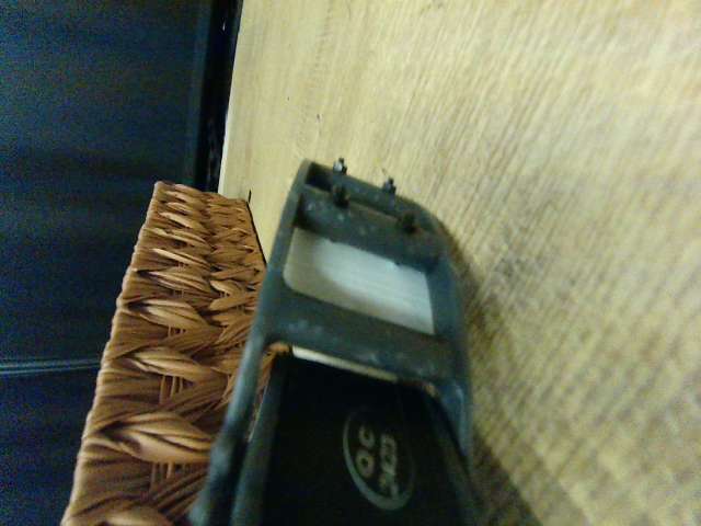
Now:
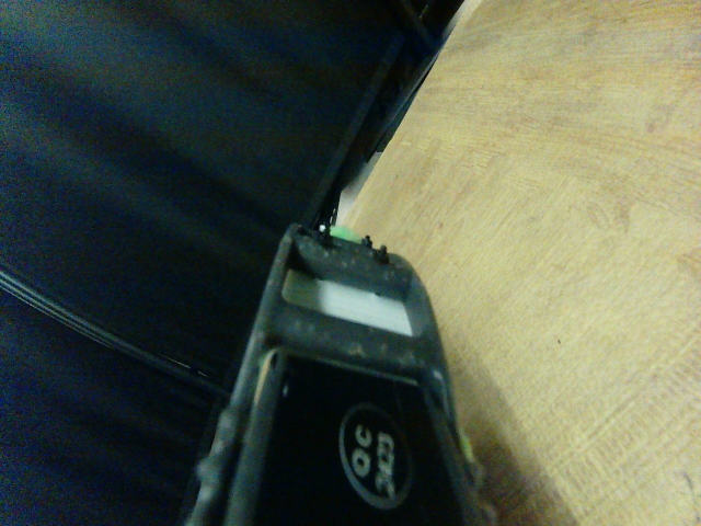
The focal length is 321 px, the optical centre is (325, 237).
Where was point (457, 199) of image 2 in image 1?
[261, 50]
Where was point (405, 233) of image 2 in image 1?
[247, 106]
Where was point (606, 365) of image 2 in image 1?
[300, 88]
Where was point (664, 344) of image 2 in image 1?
[315, 44]
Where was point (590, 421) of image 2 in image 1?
[297, 130]
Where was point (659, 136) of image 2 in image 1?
out of view
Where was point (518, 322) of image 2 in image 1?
[280, 106]
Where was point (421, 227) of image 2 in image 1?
[251, 92]
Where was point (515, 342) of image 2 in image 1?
[278, 120]
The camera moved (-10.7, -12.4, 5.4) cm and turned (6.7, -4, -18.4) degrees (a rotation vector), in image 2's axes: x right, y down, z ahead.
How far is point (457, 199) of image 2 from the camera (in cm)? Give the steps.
Same point in image 1: (261, 50)
Lens distortion: small
Corrected for the turn = (261, 50) rotated by (-6.7, 4, 18.4) degrees = (339, 91)
Disparity in x = 339 − 457 = -118 px
Pixels from centre = 339 − 325 = 14 px
Depth = (focal length × move right − pixels from centre × move ahead) ÷ disparity = (321 × (-10.7) − 14 × 5.4) ÷ (-118) = (-3434.7 − 75.6) ÷ (-118) = -3510.3 ÷ (-118) = 29.7 cm
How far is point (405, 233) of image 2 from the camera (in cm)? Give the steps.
Same point in image 1: (247, 106)
Lens distortion: small
Corrected for the turn = (247, 106) rotated by (-6.7, 4, 18.4) degrees = (310, 135)
Disparity in y = 135 − 233 = -98 px
Pixels from centre = 135 − 237 = -102 px
Depth = (focal length × move down − pixels from centre × move ahead) ÷ disparity = (321 × (-12.4) − (-102) × 5.4) ÷ (-98) = (-3980.4 − (-550.8)) ÷ (-98) = -3429.6 ÷ (-98) = 35.0 cm
